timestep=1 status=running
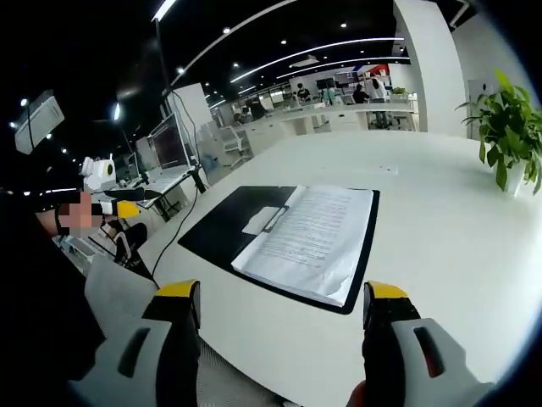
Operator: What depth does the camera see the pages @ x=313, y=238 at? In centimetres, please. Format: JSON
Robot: {"result_cm": 32.3}
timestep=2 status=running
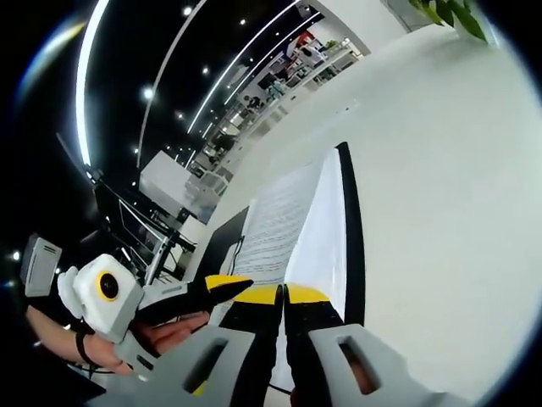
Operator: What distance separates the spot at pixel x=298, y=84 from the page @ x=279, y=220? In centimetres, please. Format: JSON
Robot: {"result_cm": 269.2}
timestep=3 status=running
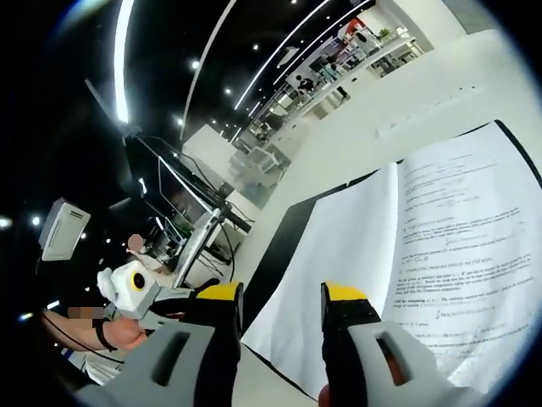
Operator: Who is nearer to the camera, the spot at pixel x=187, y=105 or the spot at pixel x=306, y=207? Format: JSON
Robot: {"result": "spot at pixel x=306, y=207"}
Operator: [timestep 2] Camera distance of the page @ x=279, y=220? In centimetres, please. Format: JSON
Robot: {"result_cm": 26.6}
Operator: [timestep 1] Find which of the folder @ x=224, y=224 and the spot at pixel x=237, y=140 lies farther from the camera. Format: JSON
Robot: {"result": "spot at pixel x=237, y=140"}
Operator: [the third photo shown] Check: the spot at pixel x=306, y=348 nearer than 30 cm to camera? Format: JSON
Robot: {"result": true}
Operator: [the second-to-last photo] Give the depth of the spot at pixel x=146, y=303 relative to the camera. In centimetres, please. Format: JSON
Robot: {"result_cm": 12.2}
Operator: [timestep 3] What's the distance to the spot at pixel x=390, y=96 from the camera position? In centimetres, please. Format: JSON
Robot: {"result_cm": 38.4}
